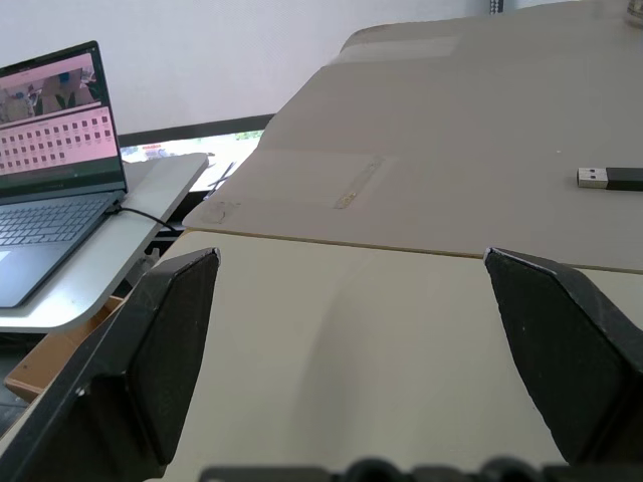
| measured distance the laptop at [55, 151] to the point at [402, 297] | 0.644 m. |
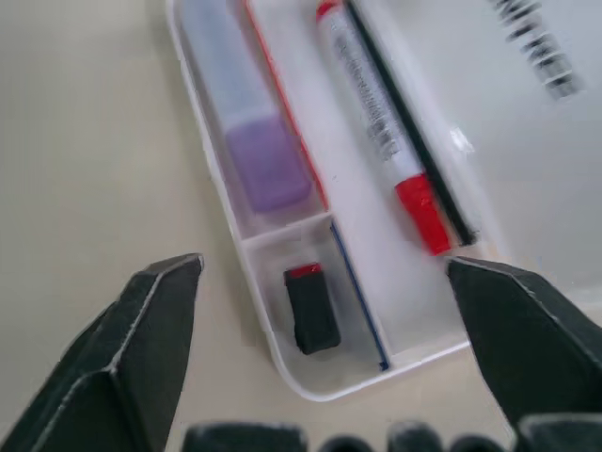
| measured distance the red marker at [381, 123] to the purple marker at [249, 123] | 0.057 m. |
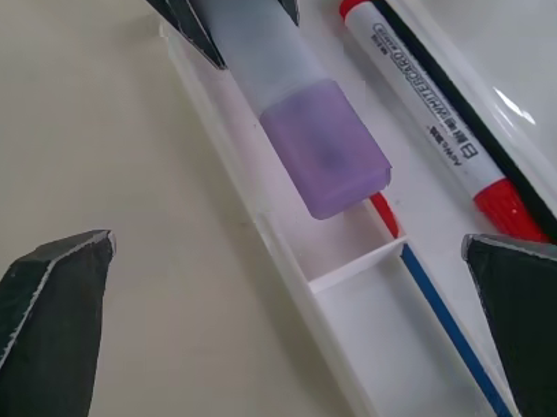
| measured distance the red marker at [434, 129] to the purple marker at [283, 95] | 0.067 m. |
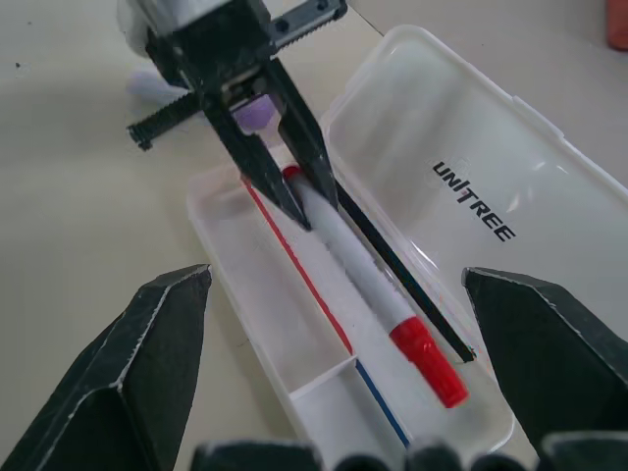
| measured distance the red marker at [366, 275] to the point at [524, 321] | 0.092 m. |
